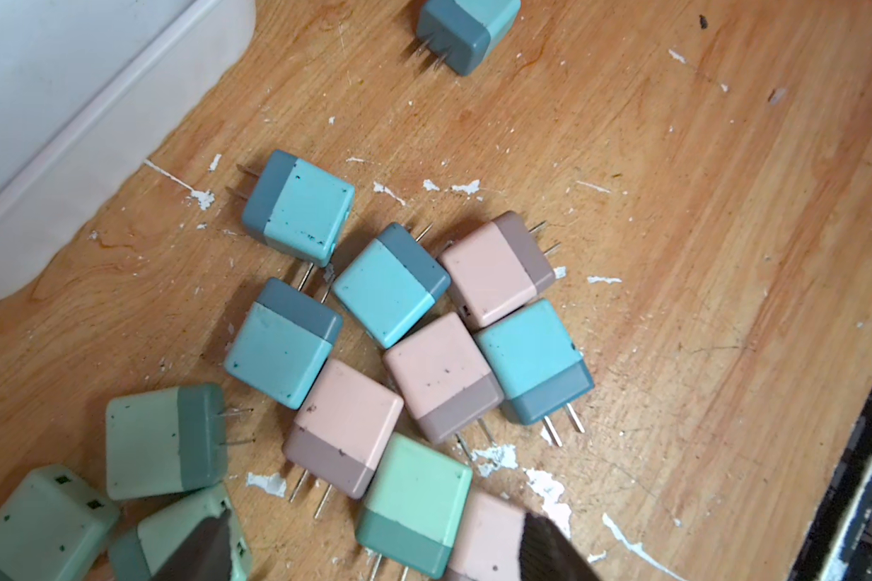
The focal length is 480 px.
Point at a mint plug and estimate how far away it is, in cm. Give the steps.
Position in the image: (410, 514)
Opposite edges: (370, 486), (459, 524)
Size in pixels = sqrt((459 - 370)^2 + (524 - 486)^2) = 97 px
Actual size: about 4.1 cm
Depth = focal length * actual size / size in pixels = 480 * 4.1 / 97 = 20.3 cm
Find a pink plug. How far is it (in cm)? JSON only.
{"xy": [484, 565], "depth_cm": 20.2}
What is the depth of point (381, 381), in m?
0.242
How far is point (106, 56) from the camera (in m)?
0.265
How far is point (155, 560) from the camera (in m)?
0.194
